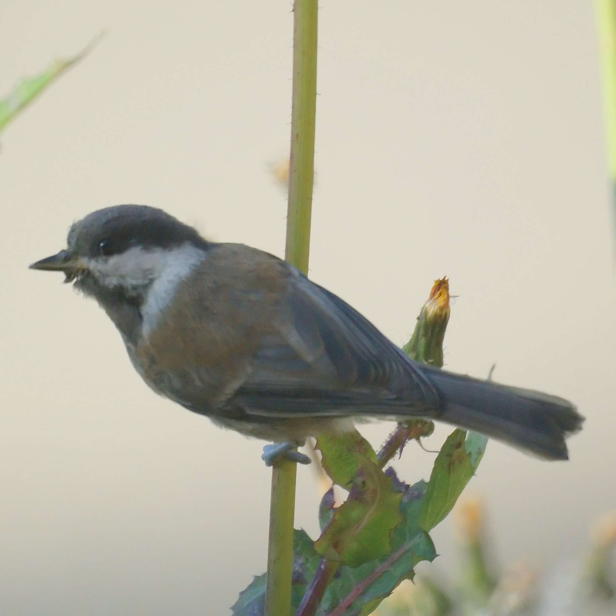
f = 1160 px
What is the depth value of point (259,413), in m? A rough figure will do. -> I'd estimate 0.24 m.
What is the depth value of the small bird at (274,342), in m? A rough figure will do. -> I'd estimate 0.23 m.
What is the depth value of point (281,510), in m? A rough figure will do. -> I'd estimate 0.19 m.
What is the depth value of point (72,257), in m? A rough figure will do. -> I'd estimate 0.23 m.
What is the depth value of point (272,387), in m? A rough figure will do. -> I'd estimate 0.23 m.
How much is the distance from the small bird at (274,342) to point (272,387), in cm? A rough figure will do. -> Looks like 1 cm.
